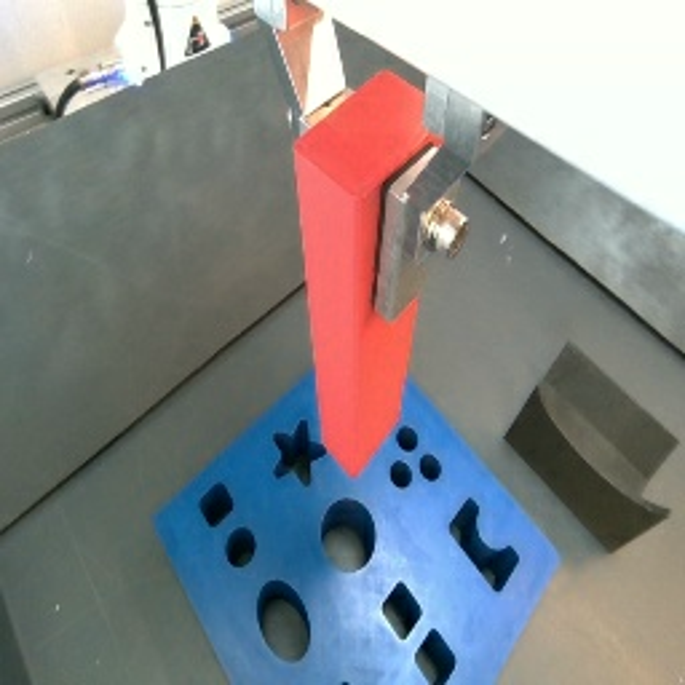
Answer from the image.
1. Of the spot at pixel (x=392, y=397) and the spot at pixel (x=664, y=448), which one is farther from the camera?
the spot at pixel (x=664, y=448)
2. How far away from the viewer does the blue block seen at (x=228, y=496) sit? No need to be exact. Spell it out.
thirty-four centimetres
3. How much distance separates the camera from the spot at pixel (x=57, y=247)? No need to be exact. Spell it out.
thirty-six centimetres
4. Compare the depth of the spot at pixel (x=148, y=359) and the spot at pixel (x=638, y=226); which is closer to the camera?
the spot at pixel (x=148, y=359)
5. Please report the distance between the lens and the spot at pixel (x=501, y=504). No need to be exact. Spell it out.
thirty-four centimetres
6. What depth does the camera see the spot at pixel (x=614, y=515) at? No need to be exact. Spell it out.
thirty-six centimetres
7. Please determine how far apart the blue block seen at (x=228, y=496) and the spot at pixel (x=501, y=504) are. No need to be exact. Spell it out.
twenty-two centimetres
